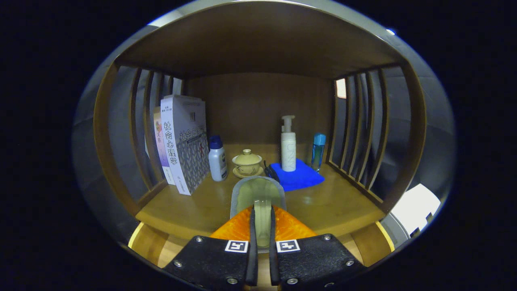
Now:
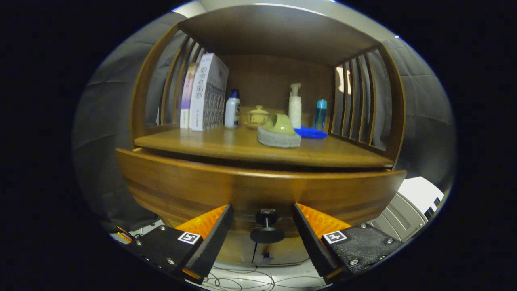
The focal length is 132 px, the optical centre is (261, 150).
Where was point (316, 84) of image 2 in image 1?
[312, 104]
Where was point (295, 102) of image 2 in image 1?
[289, 140]
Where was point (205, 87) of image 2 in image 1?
[176, 150]
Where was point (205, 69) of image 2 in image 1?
[169, 125]
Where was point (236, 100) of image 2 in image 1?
[219, 151]
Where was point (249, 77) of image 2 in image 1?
[231, 106]
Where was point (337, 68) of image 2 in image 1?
[338, 82]
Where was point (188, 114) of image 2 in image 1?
[171, 173]
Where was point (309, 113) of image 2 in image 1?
[306, 143]
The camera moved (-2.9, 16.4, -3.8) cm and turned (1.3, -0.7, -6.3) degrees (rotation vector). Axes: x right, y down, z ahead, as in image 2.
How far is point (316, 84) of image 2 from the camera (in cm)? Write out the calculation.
Match in image 1: (312, 104)
Lens distortion: too large to triangulate
Estimated depth ~ 44.9 cm
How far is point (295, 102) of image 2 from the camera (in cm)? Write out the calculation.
Match in image 1: (289, 140)
Lens distortion: too large to triangulate
Estimated depth ~ 39.9 cm
